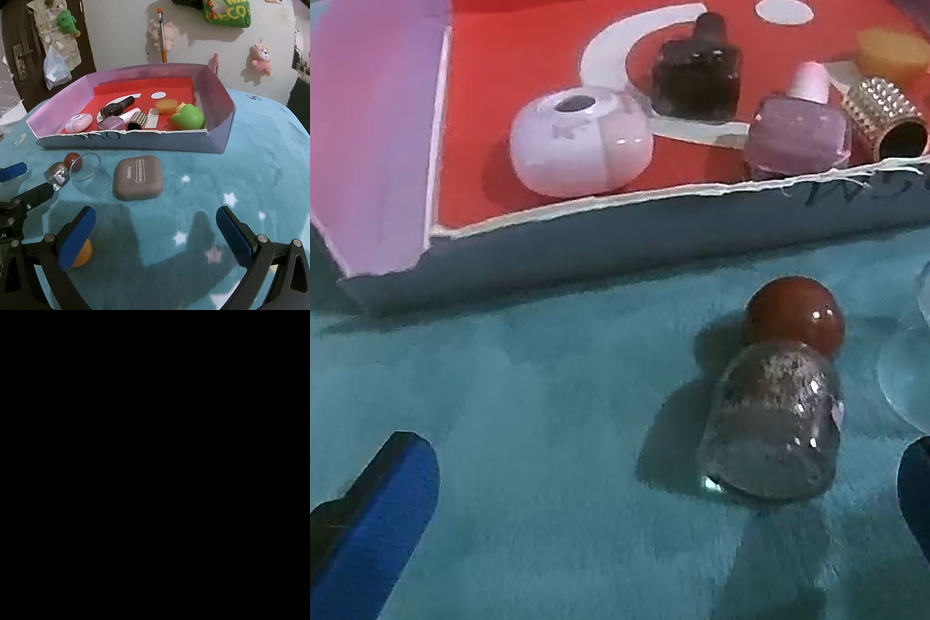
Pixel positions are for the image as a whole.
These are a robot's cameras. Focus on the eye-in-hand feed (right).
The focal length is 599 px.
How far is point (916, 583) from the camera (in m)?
0.12
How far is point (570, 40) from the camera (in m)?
0.28
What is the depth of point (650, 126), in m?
0.23
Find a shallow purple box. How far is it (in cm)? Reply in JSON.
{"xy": [381, 123], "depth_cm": 19.2}
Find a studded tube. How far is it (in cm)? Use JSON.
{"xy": [885, 118], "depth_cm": 20.0}
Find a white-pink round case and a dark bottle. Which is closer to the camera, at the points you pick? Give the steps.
White-pink round case: pixel (580, 142), depth ≈ 17.4 cm
Dark bottle: pixel (696, 70), depth ≈ 22.0 cm
Compare the depths: 17.4 < 22.0
Closer: white-pink round case
